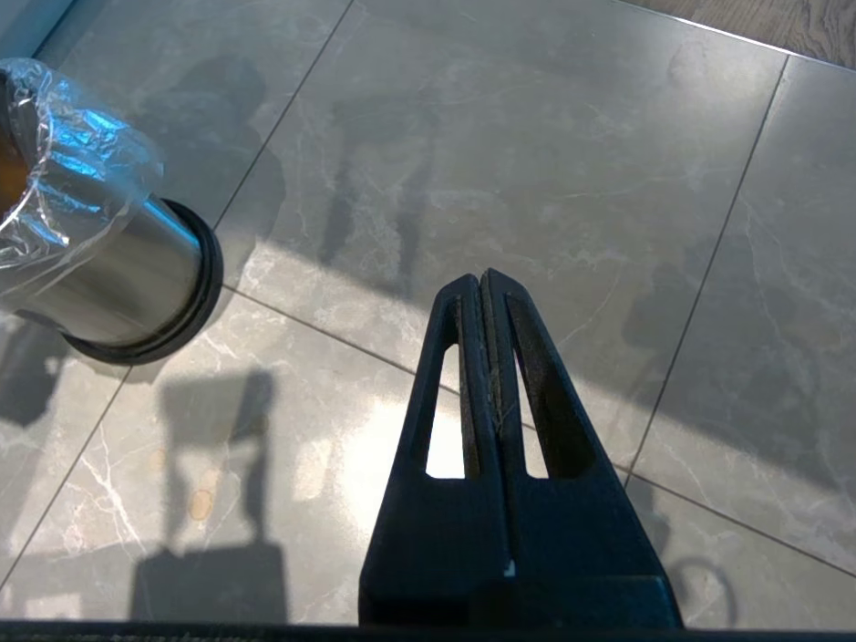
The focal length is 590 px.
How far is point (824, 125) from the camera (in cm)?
72.3
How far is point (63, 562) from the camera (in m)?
0.670
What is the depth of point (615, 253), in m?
0.704
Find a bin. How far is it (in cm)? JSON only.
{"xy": [12, 223], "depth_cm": 46.2}
